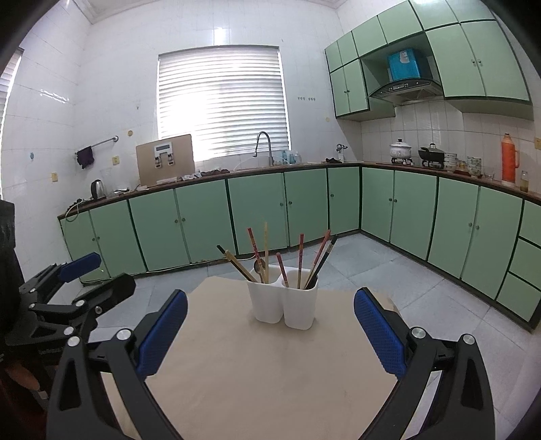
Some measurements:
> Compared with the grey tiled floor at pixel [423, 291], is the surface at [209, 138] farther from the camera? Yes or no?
Yes
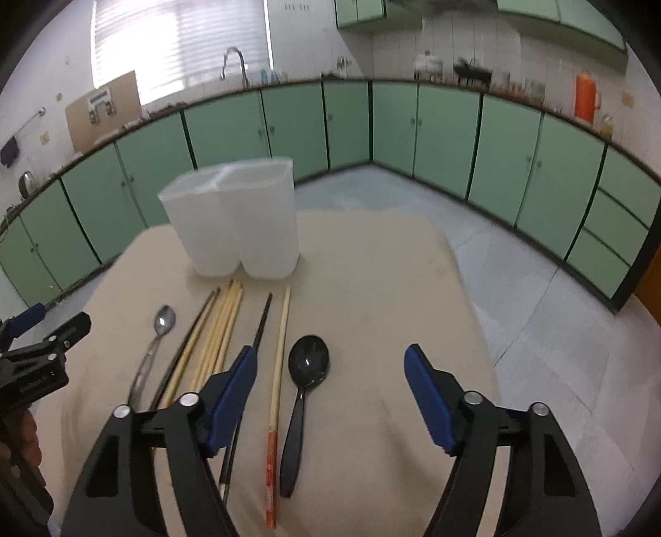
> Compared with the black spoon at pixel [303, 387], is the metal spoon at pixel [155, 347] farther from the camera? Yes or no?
Yes
